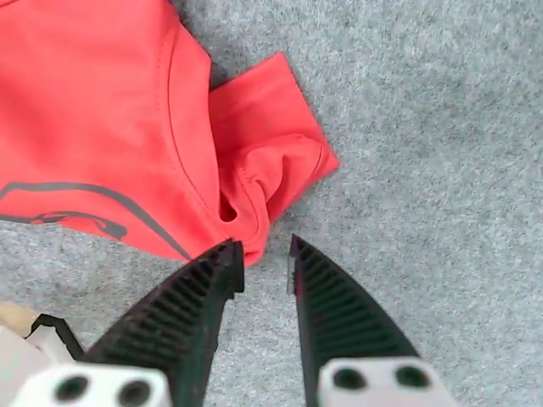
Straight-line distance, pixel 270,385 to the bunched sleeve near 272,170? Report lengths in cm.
18.7 centimetres

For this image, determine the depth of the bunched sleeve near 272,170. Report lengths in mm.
201 millimetres

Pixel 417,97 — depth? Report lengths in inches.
8.7 inches

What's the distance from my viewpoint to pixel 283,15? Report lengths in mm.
202 millimetres

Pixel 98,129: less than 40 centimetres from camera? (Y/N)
Y

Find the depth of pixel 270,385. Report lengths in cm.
29.8 centimetres

